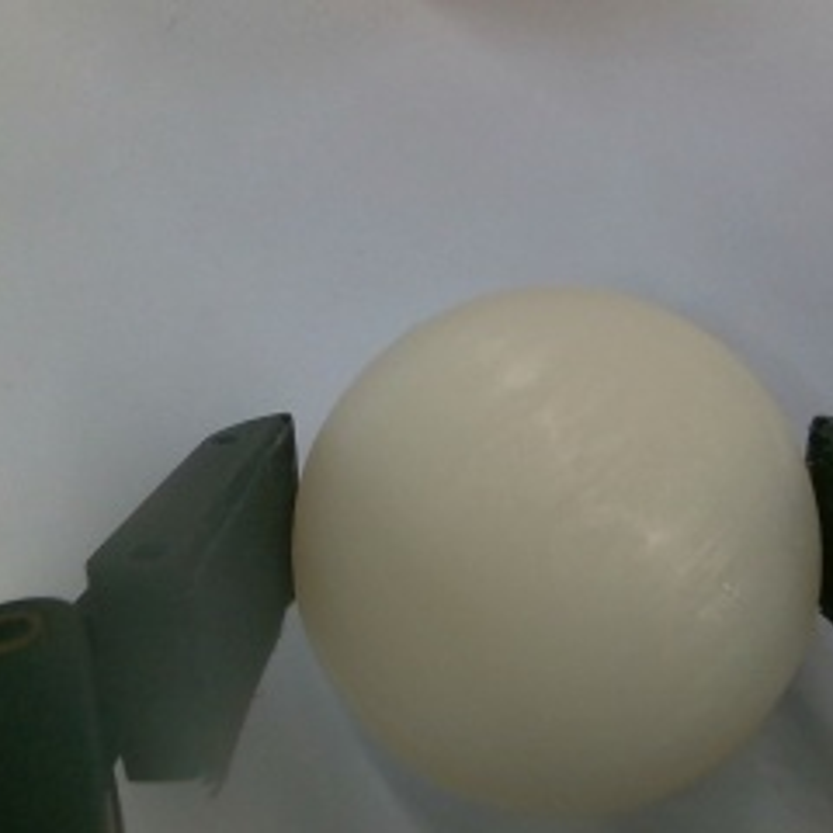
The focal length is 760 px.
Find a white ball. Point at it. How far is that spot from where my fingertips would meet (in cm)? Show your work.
Where the fingertips would meet: pixel (544, 460), depth ≈ 11.2 cm
White ball: pixel (553, 553), depth ≈ 7.4 cm
Ahead = object depth − fingertip depth = 7.4 − 11.2 = -3.8 cm
Right of the fingertips ≈ -0.2 cm
Down from the fingertips ≈ 0.7 cm
Straight-line distance = √(ahead² + right² + down²) = √((-3.8)² + (-0.2)² + 0.7²) = 3.9 cm
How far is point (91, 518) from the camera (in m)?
0.133
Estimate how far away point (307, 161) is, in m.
0.153
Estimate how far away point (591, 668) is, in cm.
7.2
